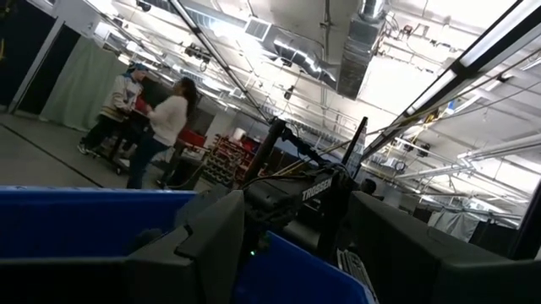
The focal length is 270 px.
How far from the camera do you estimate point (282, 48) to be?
3917mm

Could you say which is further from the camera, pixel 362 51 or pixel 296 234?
pixel 362 51

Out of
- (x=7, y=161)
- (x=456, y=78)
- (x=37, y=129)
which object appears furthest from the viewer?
(x=37, y=129)

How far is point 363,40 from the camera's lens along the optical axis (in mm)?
2864

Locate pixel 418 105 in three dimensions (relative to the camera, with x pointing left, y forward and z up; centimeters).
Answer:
(-144.3, 270.4, 49.3)

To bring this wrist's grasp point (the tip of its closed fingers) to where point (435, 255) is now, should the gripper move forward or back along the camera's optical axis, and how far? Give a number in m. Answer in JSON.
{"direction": "back", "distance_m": 0.051}

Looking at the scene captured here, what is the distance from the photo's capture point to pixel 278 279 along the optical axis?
588mm

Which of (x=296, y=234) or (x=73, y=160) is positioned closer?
(x=296, y=234)

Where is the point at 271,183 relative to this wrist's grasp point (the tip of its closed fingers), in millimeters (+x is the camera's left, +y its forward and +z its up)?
(12, 350, -30)

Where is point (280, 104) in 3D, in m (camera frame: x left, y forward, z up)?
(-0.157, 5.948, 1.093)

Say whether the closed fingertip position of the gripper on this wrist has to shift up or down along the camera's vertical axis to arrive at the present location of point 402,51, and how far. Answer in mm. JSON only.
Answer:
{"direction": "up", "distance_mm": 1174}

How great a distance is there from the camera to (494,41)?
159.7 cm

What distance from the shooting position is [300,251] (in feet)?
1.946

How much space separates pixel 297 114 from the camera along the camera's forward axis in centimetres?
593.8

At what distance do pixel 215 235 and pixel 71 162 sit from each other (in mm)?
4510

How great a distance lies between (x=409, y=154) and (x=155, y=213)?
5507 mm

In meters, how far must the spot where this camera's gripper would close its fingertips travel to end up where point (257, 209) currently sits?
0.289

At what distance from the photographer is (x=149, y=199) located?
48.2 centimetres

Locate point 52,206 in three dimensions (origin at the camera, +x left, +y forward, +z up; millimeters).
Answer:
(256, 314, -60)

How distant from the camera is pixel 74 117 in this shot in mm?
4916

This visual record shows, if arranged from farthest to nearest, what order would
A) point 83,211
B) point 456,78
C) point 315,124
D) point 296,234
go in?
point 315,124 > point 456,78 > point 296,234 > point 83,211

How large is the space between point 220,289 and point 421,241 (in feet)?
0.174

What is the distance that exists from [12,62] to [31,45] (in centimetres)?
39.0

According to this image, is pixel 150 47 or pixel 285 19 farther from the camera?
pixel 150 47

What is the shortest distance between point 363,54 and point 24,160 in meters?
4.032

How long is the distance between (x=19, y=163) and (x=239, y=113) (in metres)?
3.845

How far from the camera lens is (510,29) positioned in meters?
1.463
